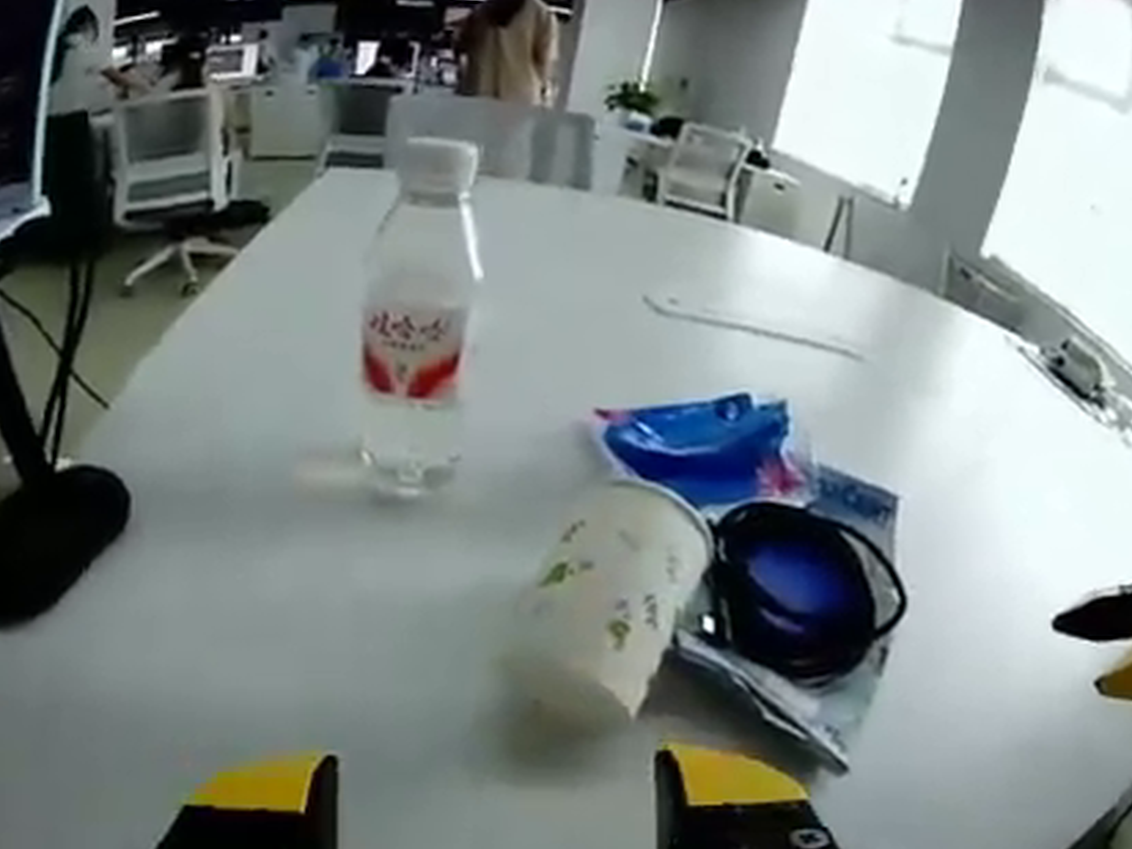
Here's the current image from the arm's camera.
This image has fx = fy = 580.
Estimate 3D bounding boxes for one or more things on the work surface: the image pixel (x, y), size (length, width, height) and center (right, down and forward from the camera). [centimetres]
white paper cup: [592, 633], [7.6, 5.3, 6.6], [1.4, 7.2, 20.7] cm

